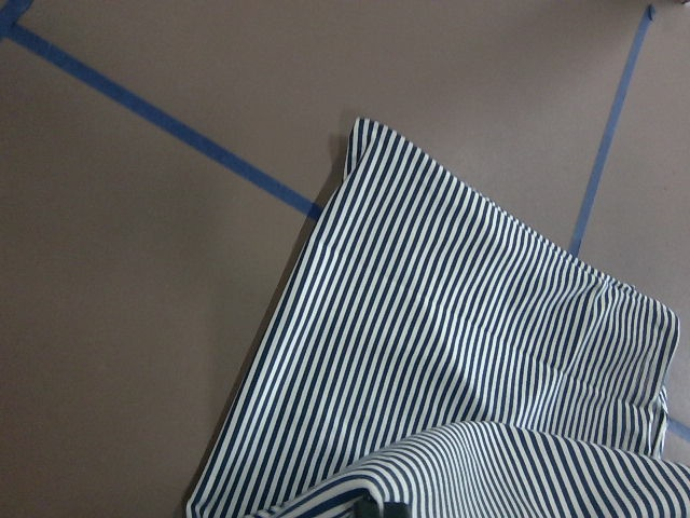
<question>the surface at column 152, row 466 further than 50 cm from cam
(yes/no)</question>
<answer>no</answer>
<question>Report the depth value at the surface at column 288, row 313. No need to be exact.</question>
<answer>approximately 30 cm</answer>
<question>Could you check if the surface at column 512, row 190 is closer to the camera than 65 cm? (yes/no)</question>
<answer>yes</answer>
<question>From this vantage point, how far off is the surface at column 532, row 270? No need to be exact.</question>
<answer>approximately 36 cm</answer>
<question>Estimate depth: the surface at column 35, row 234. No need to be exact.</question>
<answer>approximately 27 cm</answer>
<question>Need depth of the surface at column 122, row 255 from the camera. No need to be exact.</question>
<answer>approximately 28 cm</answer>
